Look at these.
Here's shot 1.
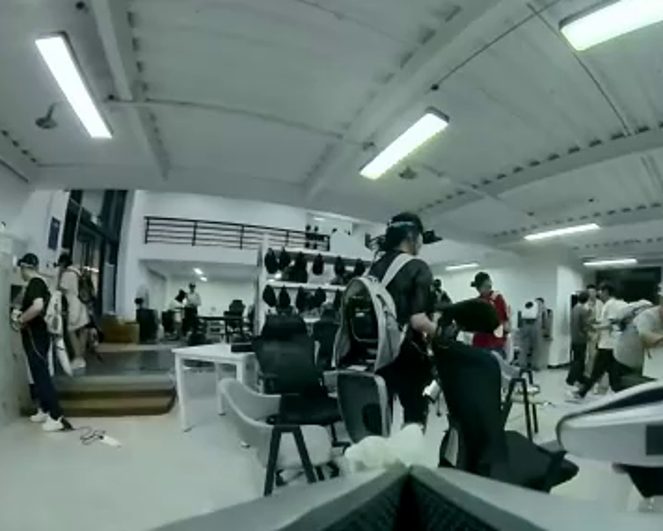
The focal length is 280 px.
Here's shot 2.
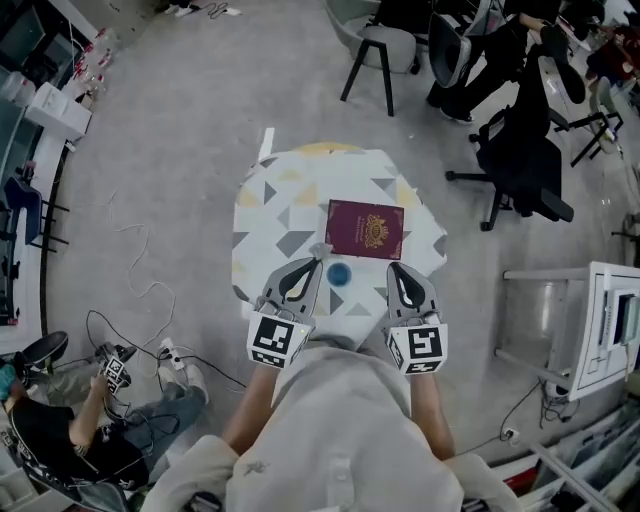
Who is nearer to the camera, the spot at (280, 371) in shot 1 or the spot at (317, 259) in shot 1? The spot at (280, 371) in shot 1 is in front.
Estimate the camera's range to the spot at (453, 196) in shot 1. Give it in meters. Estimated at 3.78 meters.
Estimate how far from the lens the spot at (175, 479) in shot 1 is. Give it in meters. That's 1.48 meters.
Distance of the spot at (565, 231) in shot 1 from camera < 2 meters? Nope
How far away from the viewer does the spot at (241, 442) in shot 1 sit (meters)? The camera is 2.10 meters from the spot at (241, 442) in shot 1.
